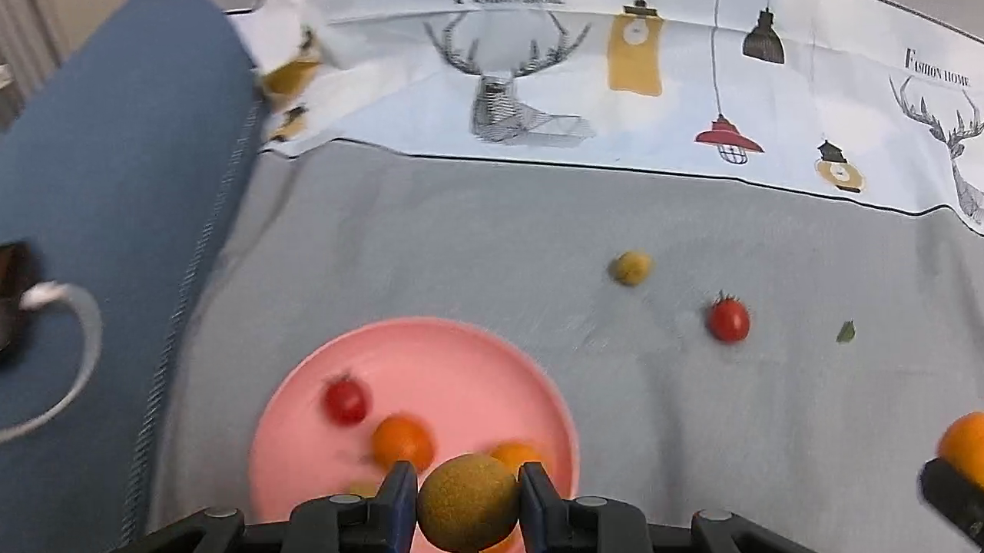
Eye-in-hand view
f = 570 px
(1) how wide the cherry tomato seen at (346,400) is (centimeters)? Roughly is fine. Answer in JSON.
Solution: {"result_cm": 3}
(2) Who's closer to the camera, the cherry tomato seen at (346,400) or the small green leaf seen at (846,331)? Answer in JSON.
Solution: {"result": "cherry tomato"}
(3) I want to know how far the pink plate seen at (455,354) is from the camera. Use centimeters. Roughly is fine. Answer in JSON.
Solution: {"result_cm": 39}
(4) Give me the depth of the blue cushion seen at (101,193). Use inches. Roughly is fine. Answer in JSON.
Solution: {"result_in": 12}
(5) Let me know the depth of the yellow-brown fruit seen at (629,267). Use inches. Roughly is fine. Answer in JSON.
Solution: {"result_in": 17}
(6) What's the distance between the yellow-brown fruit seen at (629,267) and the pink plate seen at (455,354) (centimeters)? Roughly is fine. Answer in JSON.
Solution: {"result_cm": 16}
